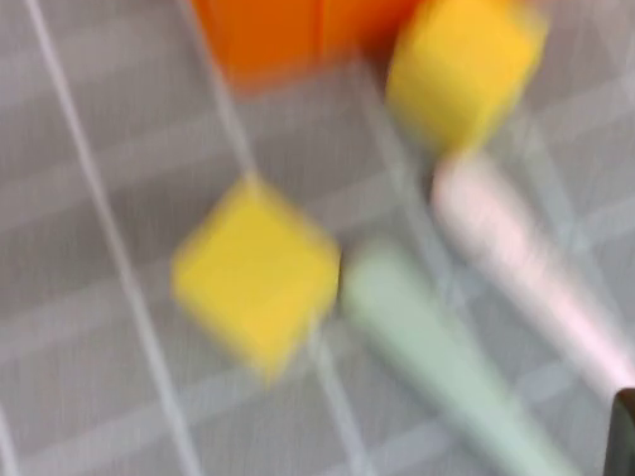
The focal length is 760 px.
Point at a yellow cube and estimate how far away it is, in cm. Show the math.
Location: (467, 56)
Edge pixels: (414, 19), (517, 97)
Span in the image = sqrt((517 - 414)^2 + (97 - 19)^2) = 129 px
Real span ≈ 4.5 cm
Distance = focal length * real span / span in the image = 760 * 4.5 / 129 = 26.5 cm
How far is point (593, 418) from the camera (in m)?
0.27
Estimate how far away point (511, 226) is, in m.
0.28
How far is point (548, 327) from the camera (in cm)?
27.9
